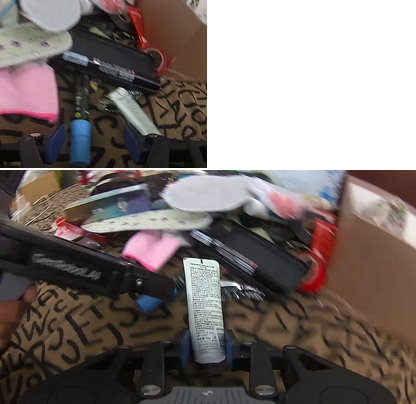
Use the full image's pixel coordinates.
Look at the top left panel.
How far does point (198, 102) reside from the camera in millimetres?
291

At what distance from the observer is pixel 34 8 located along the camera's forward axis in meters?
0.161

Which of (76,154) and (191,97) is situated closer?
(76,154)

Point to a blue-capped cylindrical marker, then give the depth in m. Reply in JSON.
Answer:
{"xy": [81, 135], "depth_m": 0.166}

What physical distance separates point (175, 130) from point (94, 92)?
116 millimetres

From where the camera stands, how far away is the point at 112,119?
0.686 feet

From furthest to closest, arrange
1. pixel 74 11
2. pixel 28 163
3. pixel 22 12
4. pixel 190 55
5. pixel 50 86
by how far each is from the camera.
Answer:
pixel 190 55, pixel 74 11, pixel 50 86, pixel 22 12, pixel 28 163

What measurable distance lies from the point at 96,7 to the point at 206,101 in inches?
9.65

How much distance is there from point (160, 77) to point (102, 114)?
137mm

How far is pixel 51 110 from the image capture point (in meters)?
0.174

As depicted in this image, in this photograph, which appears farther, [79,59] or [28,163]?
[79,59]

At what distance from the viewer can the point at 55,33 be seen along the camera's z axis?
21.0cm

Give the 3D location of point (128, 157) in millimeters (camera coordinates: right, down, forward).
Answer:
(25, 74, 183)

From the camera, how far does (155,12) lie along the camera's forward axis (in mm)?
320

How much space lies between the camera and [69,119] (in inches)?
7.50

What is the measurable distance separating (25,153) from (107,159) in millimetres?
111

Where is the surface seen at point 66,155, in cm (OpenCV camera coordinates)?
(-3.3, 6.4, 16.3)

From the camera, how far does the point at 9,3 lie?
19.8cm
